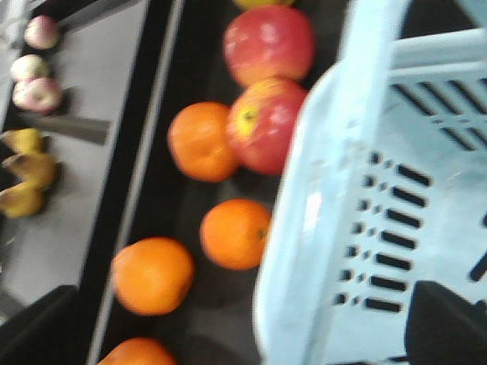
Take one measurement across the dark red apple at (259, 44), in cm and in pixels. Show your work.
Physical size ≈ 9.2 cm
Opposite edges: (224, 48), (313, 40)
Size in the image = √((313 − 224)² + (48 − 40)²) = 89 px
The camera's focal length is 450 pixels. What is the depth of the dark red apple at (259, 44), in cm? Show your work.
Depth = focal length × physical size / size in the image = 450 × 9.2 / 89 = 46.5 cm
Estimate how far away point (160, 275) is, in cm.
52.0
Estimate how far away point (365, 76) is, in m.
0.13
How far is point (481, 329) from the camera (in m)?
0.09
